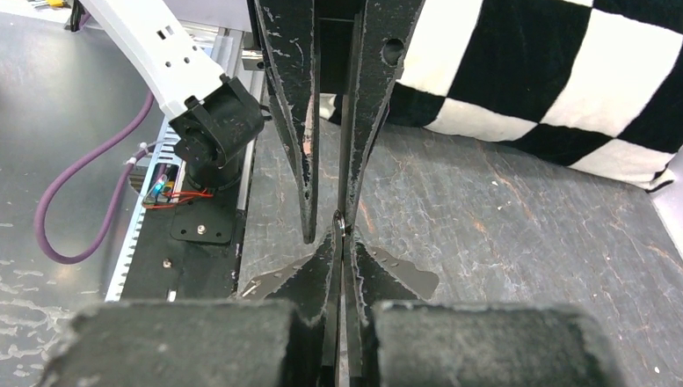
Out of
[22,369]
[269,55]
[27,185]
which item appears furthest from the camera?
[27,185]

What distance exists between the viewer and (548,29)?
465 millimetres

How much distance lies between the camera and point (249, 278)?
0.446 metres

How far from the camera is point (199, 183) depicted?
46.9 cm

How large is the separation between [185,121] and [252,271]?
18.5 cm

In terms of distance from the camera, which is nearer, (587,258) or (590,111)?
(590,111)

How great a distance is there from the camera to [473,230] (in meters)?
0.551

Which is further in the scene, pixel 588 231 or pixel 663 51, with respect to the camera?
pixel 588 231

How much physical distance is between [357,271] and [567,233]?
60.6 centimetres

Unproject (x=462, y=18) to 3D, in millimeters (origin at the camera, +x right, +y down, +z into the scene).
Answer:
(148, -213, 456)

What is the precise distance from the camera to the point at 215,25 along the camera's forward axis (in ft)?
2.199

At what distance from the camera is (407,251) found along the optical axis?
1.673 ft

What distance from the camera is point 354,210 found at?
0.503 ft

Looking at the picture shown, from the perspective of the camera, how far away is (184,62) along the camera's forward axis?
36.6cm

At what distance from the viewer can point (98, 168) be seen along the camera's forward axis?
1.565ft

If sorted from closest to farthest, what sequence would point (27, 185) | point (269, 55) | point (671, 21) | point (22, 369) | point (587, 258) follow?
point (269, 55) → point (22, 369) → point (27, 185) → point (671, 21) → point (587, 258)

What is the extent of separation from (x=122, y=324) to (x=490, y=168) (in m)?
0.654

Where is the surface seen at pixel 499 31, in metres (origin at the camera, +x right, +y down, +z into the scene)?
(0.196, -0.201, 0.463)

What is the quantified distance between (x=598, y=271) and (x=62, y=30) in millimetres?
894

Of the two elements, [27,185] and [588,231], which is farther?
[588,231]

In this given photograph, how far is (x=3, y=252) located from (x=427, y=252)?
1.590 feet

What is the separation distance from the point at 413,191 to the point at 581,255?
27.7 centimetres

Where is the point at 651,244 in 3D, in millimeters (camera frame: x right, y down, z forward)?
(514, 84, 616)
